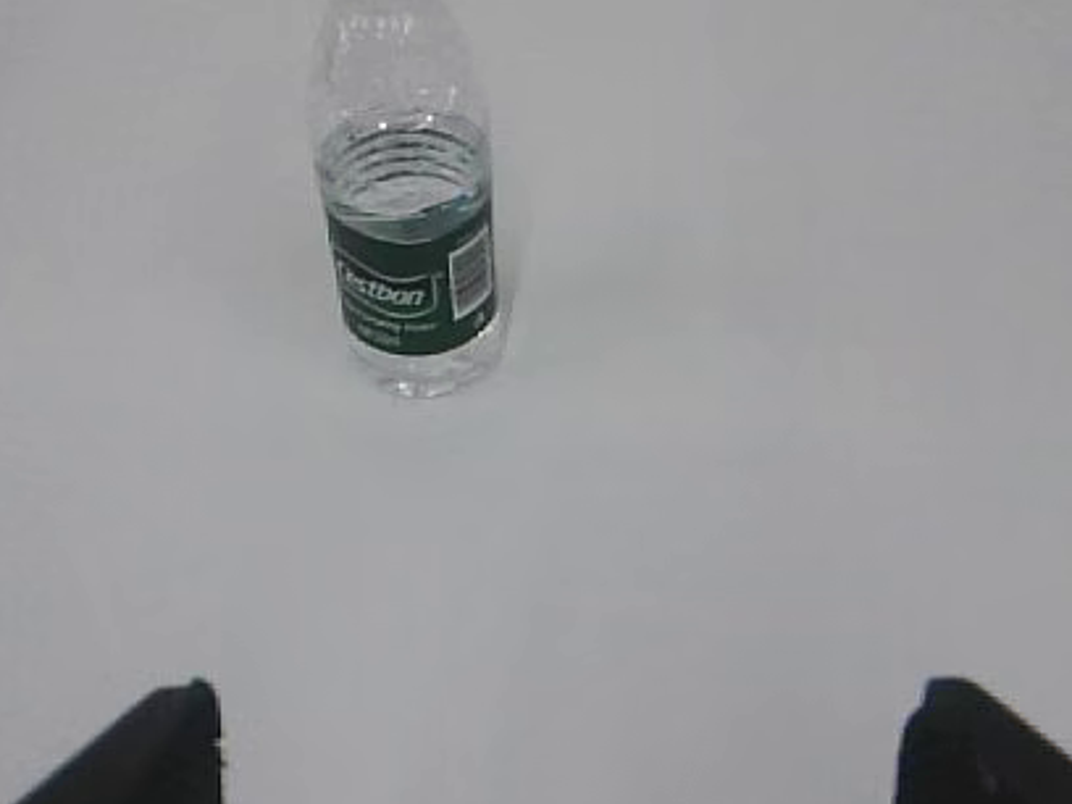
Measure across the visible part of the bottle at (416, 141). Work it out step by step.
Real size: about 5.7 cm
Edge pixels: (314, 150), (490, 136)
Apparent size = sqrt((490 - 314)^2 + (150 - 136)^2) = 177 px
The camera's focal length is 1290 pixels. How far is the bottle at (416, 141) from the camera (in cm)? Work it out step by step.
Depth = focal length * real size / apparent size = 1290 * 5.7 / 177 = 41.5 cm
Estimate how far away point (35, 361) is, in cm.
48.7
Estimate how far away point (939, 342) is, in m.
0.496
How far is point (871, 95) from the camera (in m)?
0.602
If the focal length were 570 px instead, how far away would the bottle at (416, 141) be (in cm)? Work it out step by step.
Depth = focal length * real size / apparent size = 570 * 5.7 / 177 = 18.4 cm
